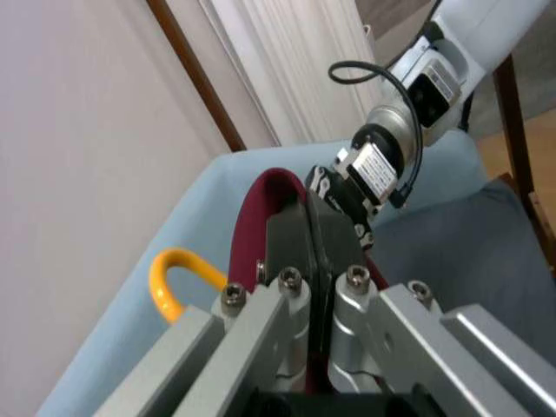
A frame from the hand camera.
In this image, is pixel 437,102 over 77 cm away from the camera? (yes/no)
No
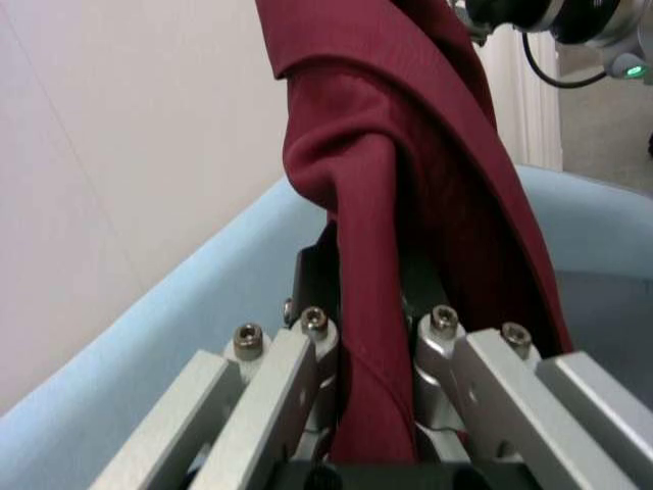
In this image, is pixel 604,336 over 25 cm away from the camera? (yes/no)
Yes
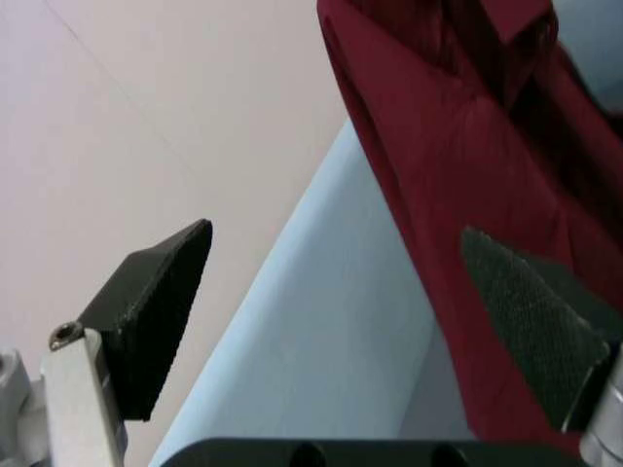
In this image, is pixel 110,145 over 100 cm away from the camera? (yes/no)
No
